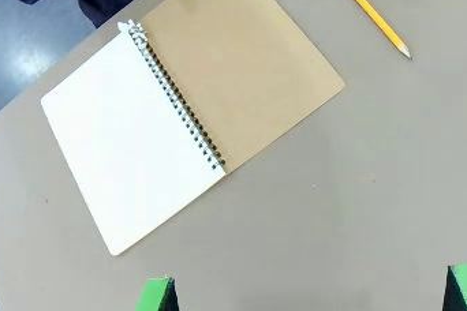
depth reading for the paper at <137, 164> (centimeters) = 48.3
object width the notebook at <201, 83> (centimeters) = 28.1
